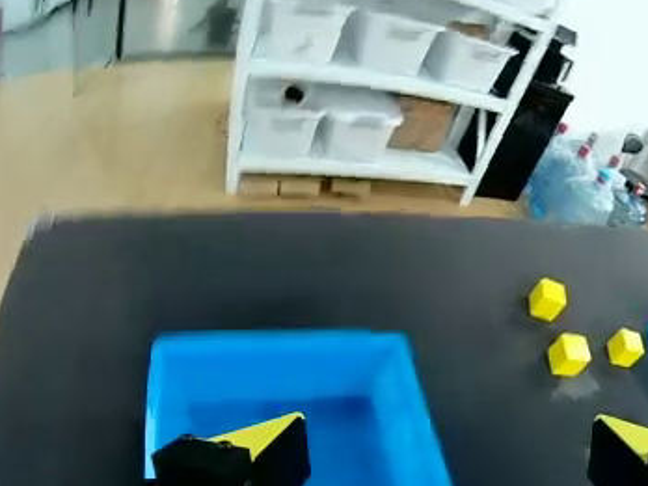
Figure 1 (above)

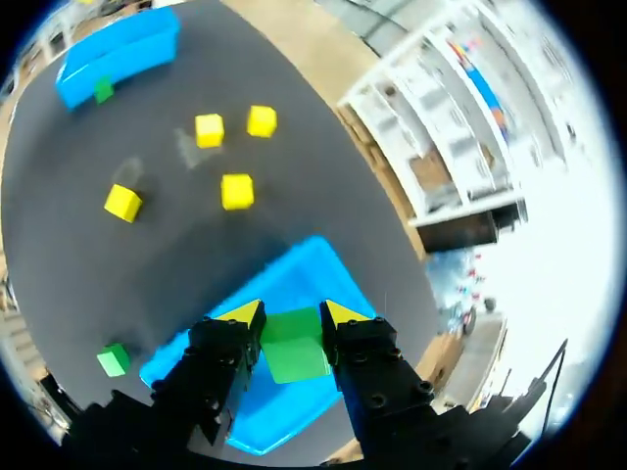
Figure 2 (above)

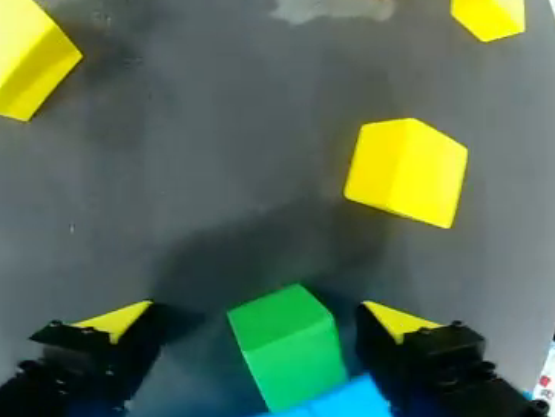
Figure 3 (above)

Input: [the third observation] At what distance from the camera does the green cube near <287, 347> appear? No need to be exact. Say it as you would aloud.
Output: Three inches
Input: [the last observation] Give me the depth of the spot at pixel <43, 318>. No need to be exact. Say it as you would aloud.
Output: Four inches
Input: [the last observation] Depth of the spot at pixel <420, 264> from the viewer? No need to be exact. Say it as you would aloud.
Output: Five inches
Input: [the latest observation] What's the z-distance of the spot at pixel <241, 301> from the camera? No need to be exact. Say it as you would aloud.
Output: Four inches
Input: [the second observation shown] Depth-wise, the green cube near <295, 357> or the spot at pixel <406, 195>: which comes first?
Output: The green cube near <295, 357>
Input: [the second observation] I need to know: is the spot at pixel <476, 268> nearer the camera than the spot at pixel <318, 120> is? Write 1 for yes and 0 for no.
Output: 0
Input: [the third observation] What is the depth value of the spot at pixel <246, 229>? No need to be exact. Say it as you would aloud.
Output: Four inches
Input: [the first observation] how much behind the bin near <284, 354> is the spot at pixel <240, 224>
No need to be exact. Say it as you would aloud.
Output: Seven inches
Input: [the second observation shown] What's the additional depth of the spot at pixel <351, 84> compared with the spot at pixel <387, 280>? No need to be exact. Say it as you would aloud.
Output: Forty-seven inches
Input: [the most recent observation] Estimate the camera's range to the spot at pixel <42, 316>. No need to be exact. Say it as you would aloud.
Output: Four inches
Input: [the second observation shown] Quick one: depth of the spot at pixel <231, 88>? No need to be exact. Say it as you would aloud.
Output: Ten inches
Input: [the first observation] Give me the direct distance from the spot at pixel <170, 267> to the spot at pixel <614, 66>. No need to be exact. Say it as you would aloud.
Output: One hundred three inches
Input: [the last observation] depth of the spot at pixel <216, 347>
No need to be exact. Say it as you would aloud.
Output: Four inches
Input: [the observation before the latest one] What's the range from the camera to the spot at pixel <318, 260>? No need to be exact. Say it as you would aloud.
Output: Nine inches
